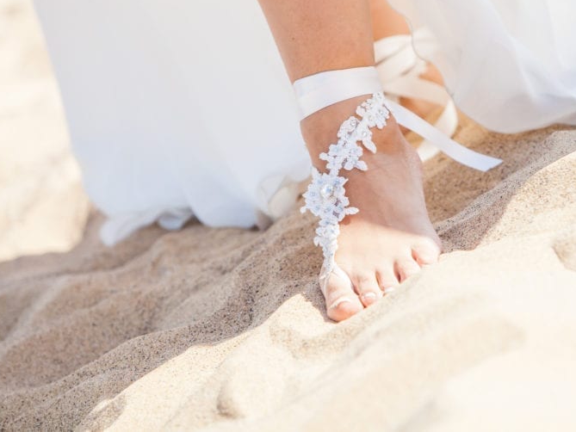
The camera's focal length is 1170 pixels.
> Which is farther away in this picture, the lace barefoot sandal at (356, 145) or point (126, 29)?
point (126, 29)
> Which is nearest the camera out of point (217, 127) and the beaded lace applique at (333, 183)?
beaded lace applique at (333, 183)
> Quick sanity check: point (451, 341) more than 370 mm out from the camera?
yes
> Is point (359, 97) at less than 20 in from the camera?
no
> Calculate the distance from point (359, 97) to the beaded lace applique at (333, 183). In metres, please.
0.060
